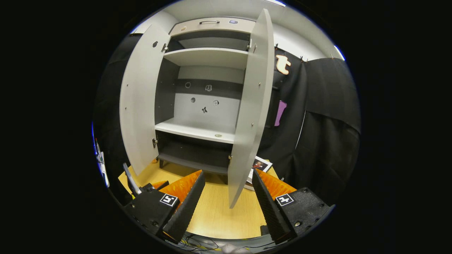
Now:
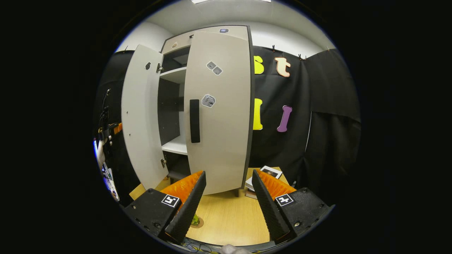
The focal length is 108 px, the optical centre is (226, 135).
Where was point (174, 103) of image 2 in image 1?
[172, 84]
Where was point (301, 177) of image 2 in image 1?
[289, 173]
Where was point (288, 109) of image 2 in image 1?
[283, 104]
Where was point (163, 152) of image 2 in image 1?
[155, 131]
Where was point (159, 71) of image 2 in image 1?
[163, 50]
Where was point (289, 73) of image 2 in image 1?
[288, 72]
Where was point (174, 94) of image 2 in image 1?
[173, 76]
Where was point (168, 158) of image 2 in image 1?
[160, 139]
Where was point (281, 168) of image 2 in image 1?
[271, 161]
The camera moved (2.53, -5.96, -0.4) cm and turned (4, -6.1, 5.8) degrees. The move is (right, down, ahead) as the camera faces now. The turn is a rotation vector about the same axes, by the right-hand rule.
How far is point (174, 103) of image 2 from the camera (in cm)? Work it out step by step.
In image 1: (172, 84)
Lens distortion: too large to triangulate
Estimated depth ≈ 61.8 cm
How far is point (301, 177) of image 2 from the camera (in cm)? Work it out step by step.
In image 1: (289, 173)
Lens distortion: too large to triangulate
Estimated depth ≈ 95.6 cm
